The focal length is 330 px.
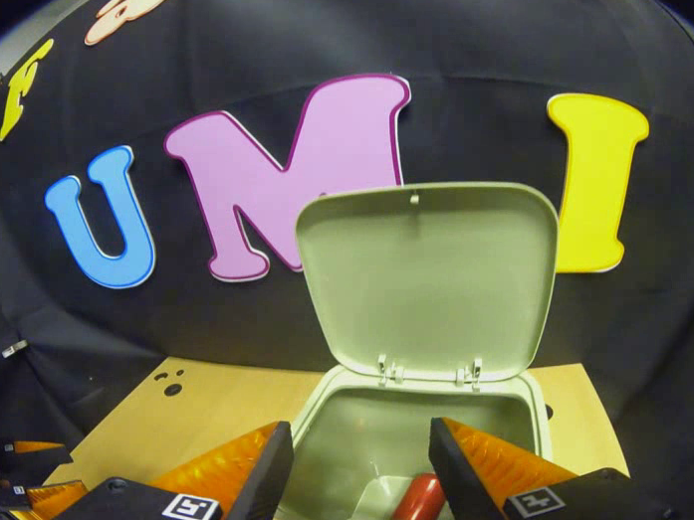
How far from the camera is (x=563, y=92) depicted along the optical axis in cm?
27.0

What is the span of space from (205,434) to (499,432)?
0.55m

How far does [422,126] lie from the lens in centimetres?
33.8

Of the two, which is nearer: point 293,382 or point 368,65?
point 368,65

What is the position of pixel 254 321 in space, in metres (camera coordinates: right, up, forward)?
(-0.175, -0.129, 0.581)

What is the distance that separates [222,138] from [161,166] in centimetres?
12.2

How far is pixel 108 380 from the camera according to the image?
29.25 inches

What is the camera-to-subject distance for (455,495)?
8.2 centimetres

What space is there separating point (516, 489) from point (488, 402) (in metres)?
0.23

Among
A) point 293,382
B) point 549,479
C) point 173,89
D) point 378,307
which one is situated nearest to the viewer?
point 549,479

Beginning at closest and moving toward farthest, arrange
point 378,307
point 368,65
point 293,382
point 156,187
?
point 378,307 → point 368,65 → point 156,187 → point 293,382

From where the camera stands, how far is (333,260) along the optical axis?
0.24 meters

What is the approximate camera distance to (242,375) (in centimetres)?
71.1

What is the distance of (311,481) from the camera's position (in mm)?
228

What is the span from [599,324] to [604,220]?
24.1 centimetres

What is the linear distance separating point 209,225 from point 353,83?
30.5 centimetres

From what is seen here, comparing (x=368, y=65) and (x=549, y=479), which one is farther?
(x=368, y=65)

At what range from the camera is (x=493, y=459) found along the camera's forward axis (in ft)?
0.28

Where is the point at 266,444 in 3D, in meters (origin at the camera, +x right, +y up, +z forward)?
(-0.034, -0.084, 0.108)

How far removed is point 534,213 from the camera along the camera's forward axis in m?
0.18

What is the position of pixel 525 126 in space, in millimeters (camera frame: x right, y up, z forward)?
(206, 185, 308)

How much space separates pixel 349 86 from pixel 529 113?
0.693ft

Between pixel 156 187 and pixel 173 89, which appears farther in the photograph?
pixel 156 187
